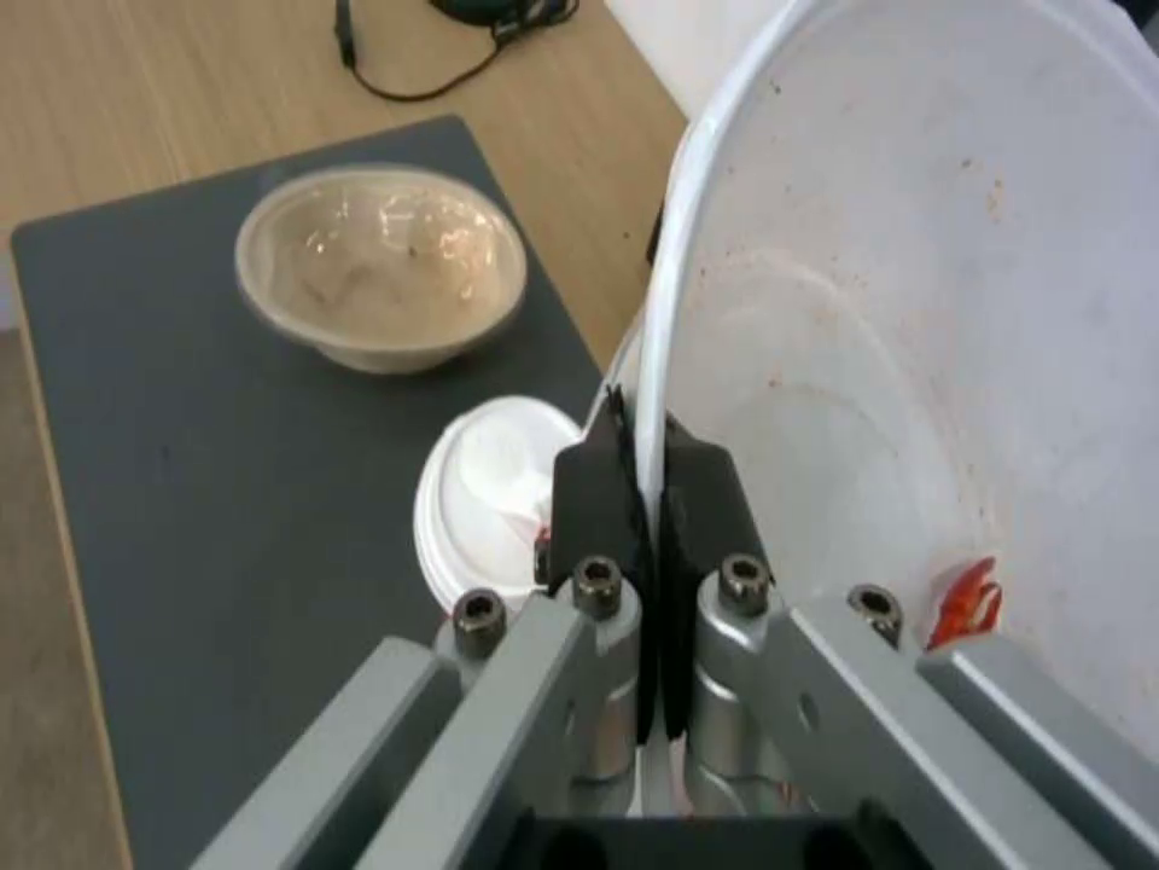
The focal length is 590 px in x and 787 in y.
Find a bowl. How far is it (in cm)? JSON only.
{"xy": [388, 267], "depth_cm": 51.3}
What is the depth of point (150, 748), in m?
0.358
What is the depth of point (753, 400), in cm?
19.7
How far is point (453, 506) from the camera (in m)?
0.256
